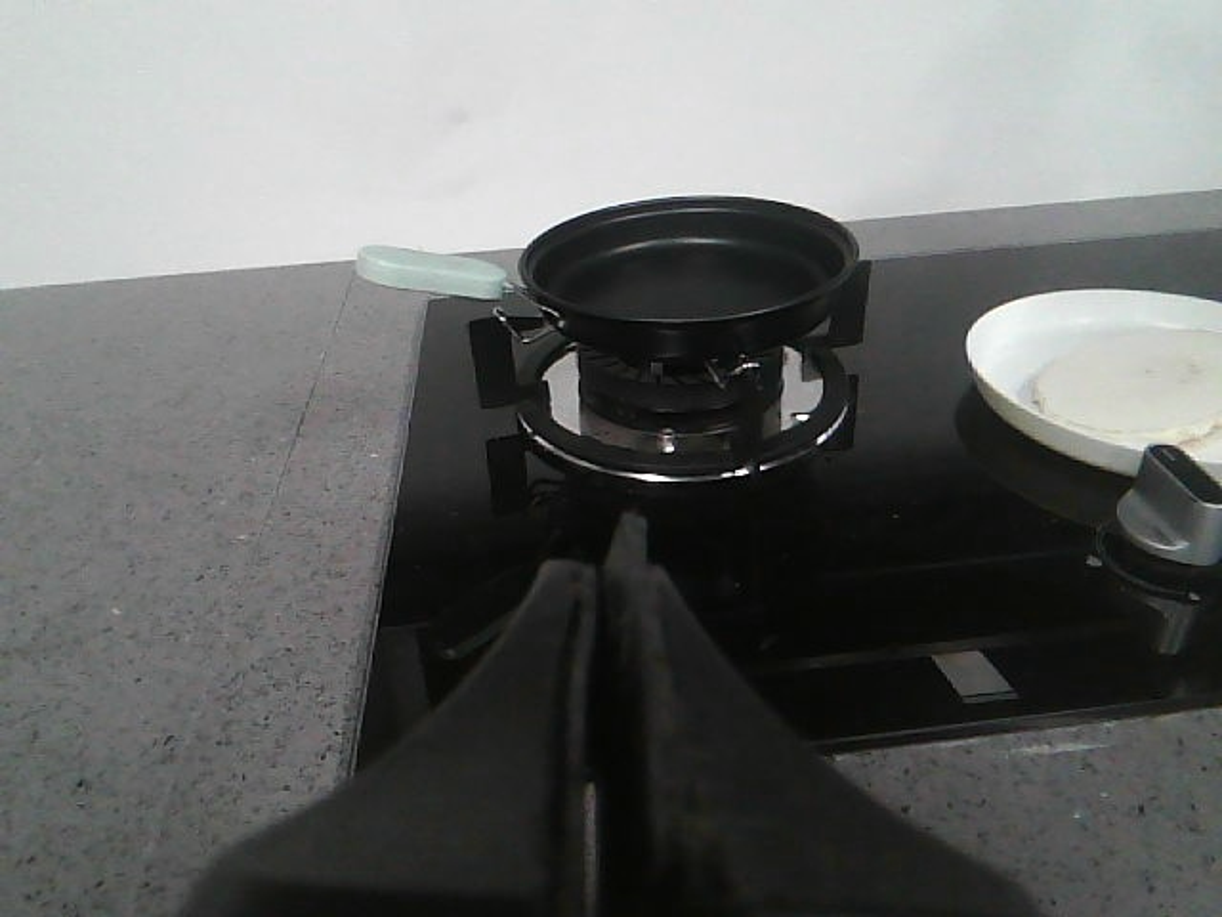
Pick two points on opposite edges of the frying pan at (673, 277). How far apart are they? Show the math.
Actual size: about 20.9 cm
Edge pixels: (371, 278), (848, 278)
Apparent size = 848 - 371 = 477 px
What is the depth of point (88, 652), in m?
0.369
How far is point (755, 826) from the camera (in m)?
0.064
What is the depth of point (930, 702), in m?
0.321
